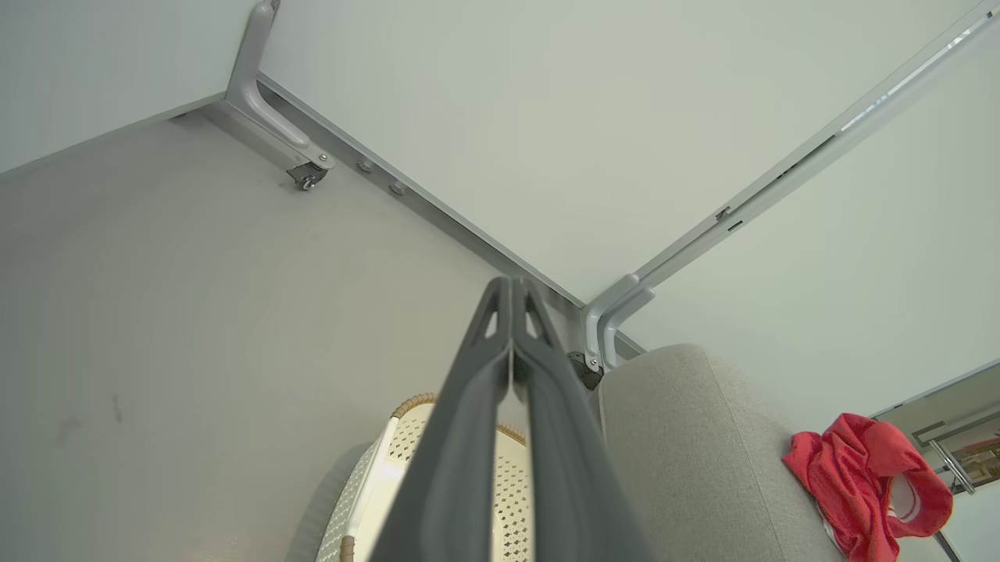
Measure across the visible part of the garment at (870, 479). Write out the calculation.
True size ≈ 13.6 cm
Edge pixels: (822, 513), (914, 449)
Apparent size = √((914 − 822)² + (513 − 449)²) = 112 px
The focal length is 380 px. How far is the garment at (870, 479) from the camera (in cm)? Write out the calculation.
Distance from the camera = focal length × true size ÷ apparent size = 380 × 13.6 ÷ 112 = 46.1 cm
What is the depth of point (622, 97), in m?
0.725
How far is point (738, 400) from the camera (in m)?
0.586
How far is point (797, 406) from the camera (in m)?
1.213
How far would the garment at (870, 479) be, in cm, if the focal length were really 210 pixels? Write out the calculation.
Distance from the camera = focal length × true size ÷ apparent size = 210 × 13.6 ÷ 112 = 25.5 cm
